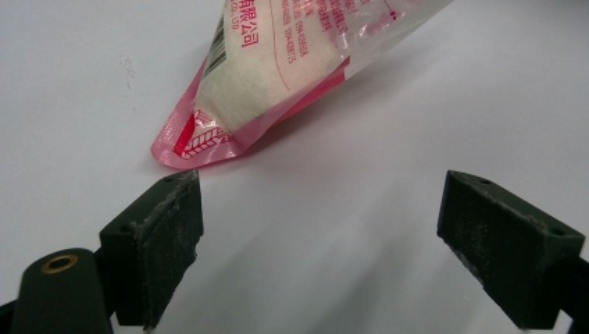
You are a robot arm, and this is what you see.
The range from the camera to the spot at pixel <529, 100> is 7.9 inches.
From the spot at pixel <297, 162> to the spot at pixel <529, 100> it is 6.6 inches.
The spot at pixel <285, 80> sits 4.7 inches from the camera.
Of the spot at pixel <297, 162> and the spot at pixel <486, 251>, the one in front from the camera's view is the spot at pixel <486, 251>.
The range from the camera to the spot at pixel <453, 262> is 5.1 inches.
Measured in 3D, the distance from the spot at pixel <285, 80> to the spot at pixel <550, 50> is 9.7 inches.
